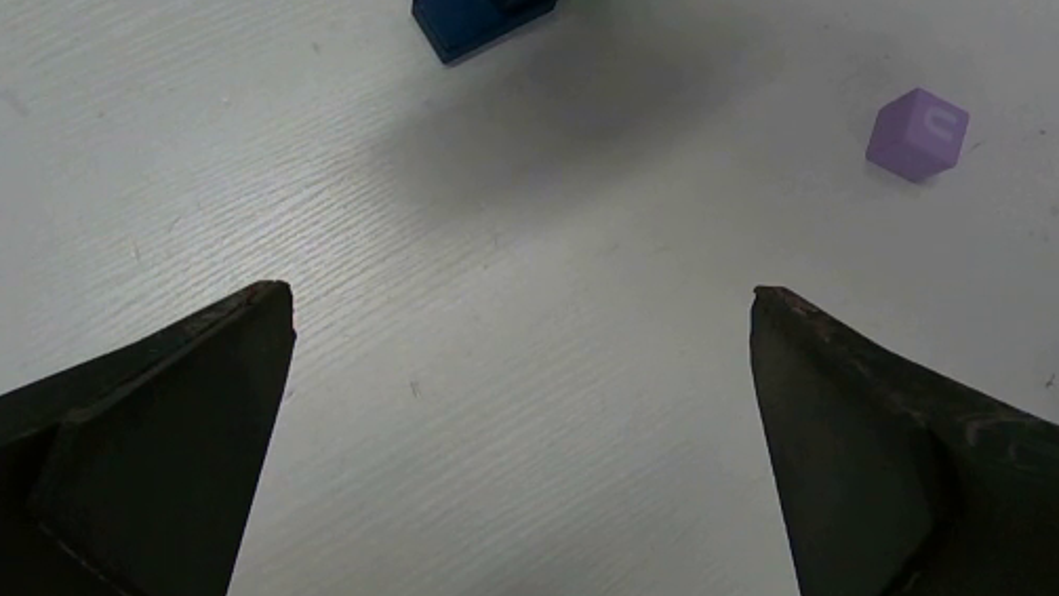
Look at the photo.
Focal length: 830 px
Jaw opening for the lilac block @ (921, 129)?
Around 4.2 centimeters, I'd say.

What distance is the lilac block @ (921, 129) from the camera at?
The depth is 37.6 centimeters.

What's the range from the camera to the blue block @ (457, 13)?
Looks like 35.9 centimeters.

